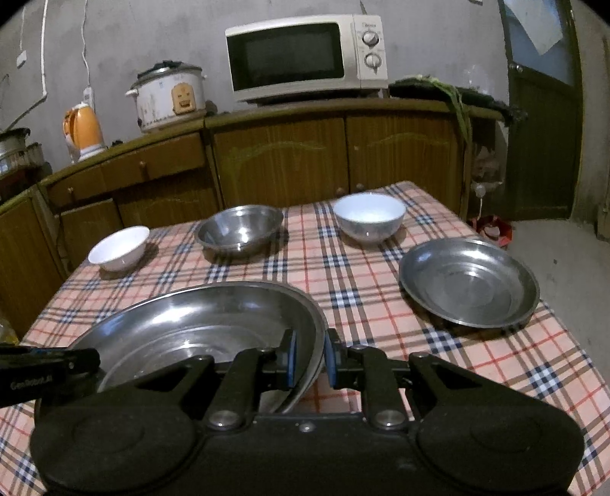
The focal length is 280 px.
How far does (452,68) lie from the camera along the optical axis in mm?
955

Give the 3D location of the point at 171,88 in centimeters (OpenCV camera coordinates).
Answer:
(-45.6, -60.4, 74.4)

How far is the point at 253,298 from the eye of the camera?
21.5 centimetres

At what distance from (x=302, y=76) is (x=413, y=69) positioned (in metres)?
0.660

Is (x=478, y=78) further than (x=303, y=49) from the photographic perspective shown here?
Yes

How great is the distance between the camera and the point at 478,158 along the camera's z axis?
0.858 m

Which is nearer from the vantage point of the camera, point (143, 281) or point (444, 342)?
point (444, 342)

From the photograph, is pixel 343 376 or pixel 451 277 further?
pixel 451 277

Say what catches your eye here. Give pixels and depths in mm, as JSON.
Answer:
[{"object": "smaller steel plate", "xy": [469, 282], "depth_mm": 372}]

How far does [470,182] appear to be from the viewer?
31.62 inches

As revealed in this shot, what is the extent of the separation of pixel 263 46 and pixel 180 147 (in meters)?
0.382

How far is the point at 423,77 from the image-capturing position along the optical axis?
68.1cm

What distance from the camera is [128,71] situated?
919 millimetres

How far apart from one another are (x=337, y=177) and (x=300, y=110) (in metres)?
0.218

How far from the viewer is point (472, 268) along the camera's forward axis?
39.6cm

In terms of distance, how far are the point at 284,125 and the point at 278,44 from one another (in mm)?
267

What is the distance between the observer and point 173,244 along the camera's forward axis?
0.583 meters

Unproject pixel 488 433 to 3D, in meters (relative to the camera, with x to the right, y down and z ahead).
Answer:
(0.038, 0.035, 0.042)
